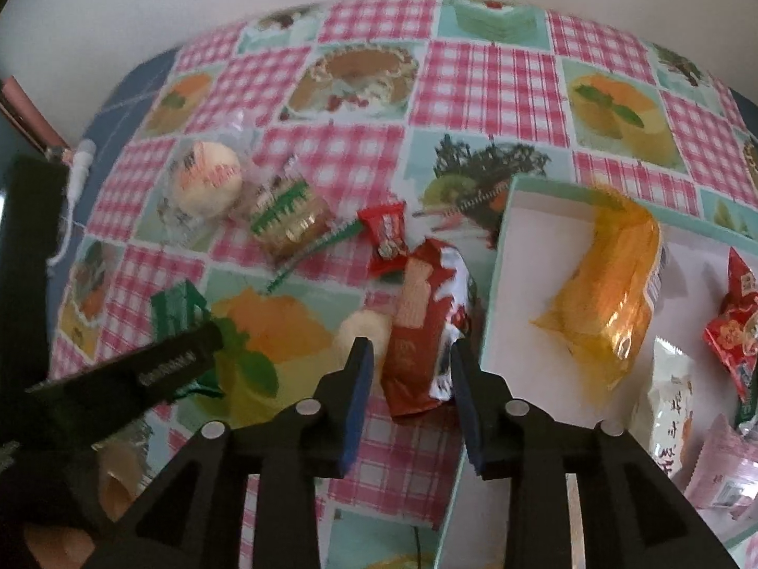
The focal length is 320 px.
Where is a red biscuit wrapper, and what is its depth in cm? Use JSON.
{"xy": [435, 303], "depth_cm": 12.8}
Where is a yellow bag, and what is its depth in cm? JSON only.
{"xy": [604, 308], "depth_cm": 11.7}
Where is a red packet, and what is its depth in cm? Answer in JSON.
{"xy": [383, 221], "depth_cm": 17.6}
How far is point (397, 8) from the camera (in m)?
0.267
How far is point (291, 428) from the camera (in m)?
0.068
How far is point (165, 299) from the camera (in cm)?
15.9
